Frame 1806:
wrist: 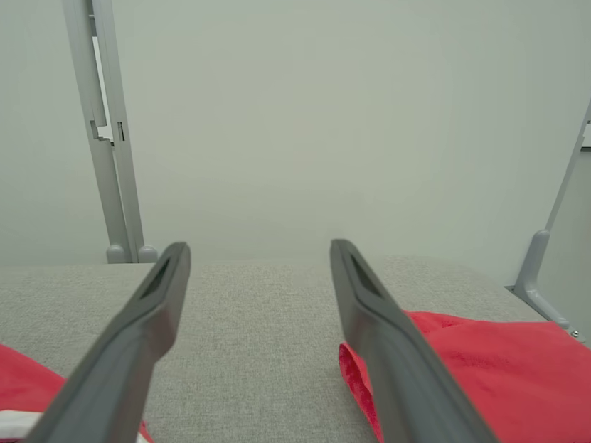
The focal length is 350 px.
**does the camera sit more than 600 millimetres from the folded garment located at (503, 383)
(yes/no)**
No.

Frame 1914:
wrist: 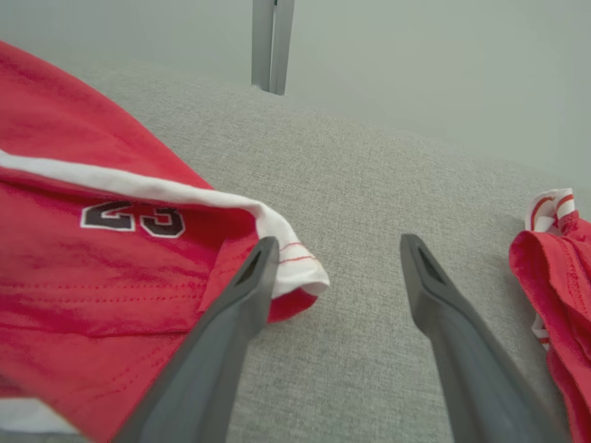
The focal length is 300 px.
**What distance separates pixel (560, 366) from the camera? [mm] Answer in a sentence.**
The depth is 132 millimetres.

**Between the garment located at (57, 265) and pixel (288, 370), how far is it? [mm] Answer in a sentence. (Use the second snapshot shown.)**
My estimate is 96 millimetres.

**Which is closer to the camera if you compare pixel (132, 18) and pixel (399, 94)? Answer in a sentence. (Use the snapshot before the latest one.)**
Pixel (132, 18) is in front.

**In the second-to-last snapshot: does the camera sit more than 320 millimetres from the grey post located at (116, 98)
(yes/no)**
Yes.

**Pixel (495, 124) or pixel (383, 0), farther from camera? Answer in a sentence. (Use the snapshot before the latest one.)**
It would be pixel (495, 124).

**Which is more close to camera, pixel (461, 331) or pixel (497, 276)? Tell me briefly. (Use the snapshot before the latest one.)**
pixel (461, 331)

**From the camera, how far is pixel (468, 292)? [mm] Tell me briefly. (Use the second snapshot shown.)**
Roughly 171 millimetres.

